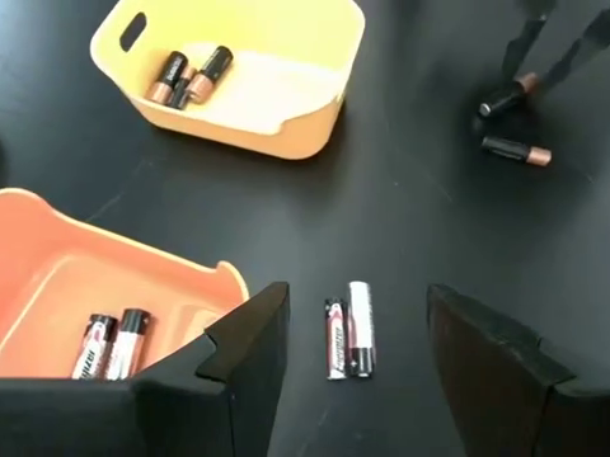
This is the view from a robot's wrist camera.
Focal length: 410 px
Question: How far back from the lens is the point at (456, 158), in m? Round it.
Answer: 0.29 metres, roughly.

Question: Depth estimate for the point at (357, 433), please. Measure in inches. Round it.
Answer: Roughly 9 inches.

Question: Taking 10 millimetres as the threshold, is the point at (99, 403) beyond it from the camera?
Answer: yep

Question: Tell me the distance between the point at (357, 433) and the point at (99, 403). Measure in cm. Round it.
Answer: They're about 22 centimetres apart.

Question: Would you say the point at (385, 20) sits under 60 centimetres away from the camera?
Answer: yep

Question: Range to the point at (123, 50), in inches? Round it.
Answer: That's 12 inches.

